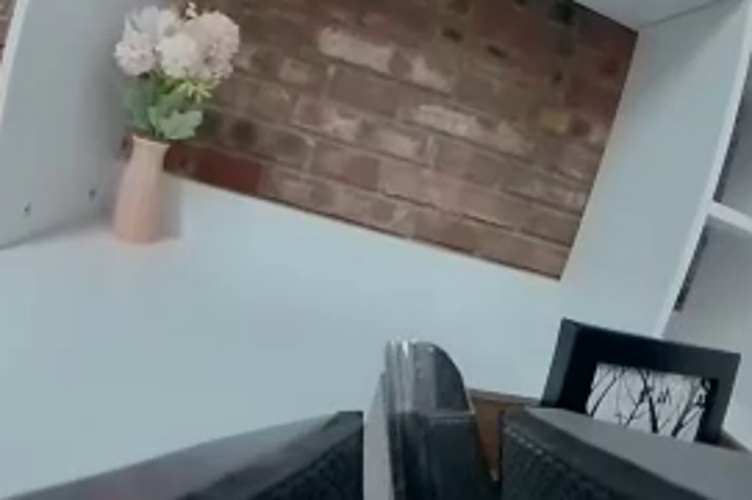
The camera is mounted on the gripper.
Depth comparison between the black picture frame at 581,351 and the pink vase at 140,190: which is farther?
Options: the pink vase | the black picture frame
the pink vase
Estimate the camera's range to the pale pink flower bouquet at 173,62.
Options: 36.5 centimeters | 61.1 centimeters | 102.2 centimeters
36.5 centimeters
